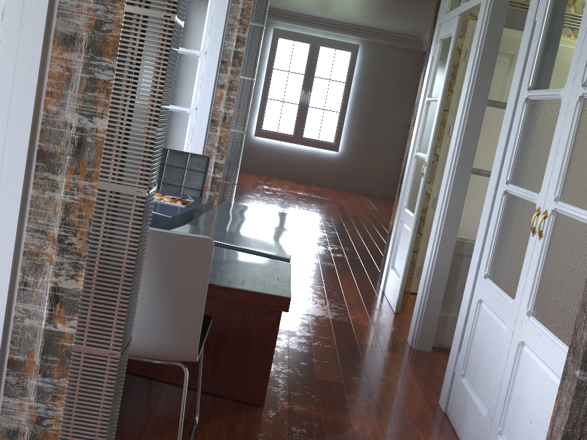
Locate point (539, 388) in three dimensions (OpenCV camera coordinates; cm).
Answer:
(87, 60, 214)

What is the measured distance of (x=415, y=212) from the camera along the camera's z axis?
4305mm

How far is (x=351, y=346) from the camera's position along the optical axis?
3.64m

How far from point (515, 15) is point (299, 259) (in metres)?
2.84

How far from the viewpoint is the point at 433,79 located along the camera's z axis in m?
4.52

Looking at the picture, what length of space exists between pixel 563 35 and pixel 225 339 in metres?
1.95

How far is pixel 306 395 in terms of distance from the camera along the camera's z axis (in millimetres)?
2930

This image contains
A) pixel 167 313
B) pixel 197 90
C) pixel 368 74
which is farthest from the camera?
pixel 368 74

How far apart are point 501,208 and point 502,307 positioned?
1.55ft

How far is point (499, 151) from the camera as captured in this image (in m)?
2.82

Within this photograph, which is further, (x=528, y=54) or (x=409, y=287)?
(x=409, y=287)

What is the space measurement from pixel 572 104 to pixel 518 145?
0.49 meters

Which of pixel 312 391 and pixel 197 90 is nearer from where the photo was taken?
pixel 312 391

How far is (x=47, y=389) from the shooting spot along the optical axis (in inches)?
58.4

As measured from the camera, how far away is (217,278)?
7.45 feet

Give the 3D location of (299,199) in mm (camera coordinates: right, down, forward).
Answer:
(98, -312, 8986)

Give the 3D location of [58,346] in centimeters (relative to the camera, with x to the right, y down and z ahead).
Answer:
(-56, 30, 146)

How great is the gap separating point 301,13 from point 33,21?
9.67 m

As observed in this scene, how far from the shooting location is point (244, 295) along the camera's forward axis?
2205 millimetres

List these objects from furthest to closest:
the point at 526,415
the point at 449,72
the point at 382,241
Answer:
the point at 382,241 → the point at 449,72 → the point at 526,415

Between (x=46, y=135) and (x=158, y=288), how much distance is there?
64cm

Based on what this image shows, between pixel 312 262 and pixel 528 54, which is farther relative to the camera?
pixel 312 262

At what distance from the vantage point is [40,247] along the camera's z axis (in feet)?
4.65
